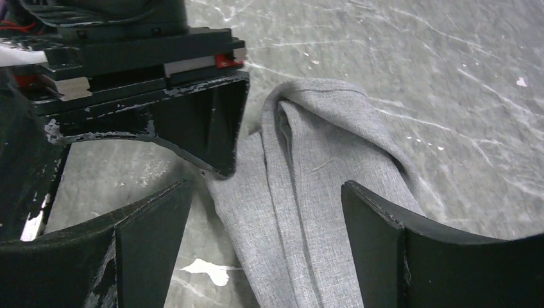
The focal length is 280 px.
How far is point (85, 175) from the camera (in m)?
0.219
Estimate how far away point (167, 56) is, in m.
0.119
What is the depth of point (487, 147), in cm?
25.9
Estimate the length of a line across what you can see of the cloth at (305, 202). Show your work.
Actual span ≈ 14.3 cm
Edge pixels: (230, 237), (406, 156)
Span in pixels = √((406 − 230)² + (237 − 156)²) = 194 px
